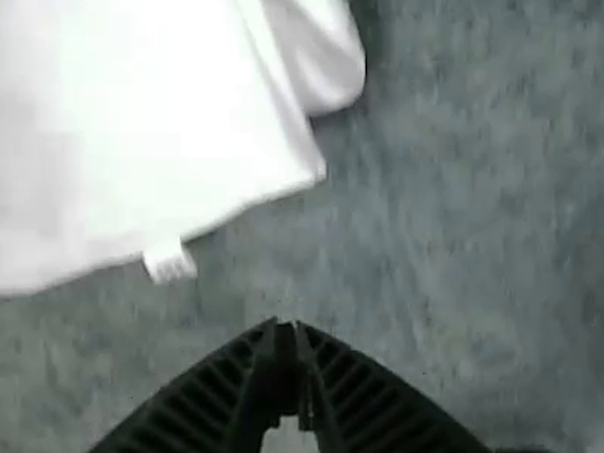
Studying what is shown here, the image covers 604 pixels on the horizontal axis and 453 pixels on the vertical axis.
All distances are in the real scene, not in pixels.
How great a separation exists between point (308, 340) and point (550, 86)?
0.344ft

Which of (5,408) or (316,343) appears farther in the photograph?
(5,408)

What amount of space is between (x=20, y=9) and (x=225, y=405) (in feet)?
0.43

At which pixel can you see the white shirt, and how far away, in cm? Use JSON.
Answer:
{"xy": [65, 89], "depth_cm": 19.3}

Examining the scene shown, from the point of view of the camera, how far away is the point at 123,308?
231 millimetres

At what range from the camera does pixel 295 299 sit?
0.720ft

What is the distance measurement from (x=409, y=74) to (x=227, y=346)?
0.10 m

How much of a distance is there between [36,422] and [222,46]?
0.16 meters

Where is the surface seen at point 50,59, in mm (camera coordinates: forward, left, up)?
(190, 67, 45)

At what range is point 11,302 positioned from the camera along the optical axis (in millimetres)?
236

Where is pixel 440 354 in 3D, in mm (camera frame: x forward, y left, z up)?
(220, -45, -41)

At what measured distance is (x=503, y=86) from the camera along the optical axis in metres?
0.18

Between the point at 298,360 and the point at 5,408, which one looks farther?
the point at 5,408

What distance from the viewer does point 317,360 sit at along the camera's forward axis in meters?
0.12

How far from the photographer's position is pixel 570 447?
0.748ft

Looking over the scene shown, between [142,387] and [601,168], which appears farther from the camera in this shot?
[142,387]

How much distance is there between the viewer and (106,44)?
18.6 centimetres

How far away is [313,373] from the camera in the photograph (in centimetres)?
11.5
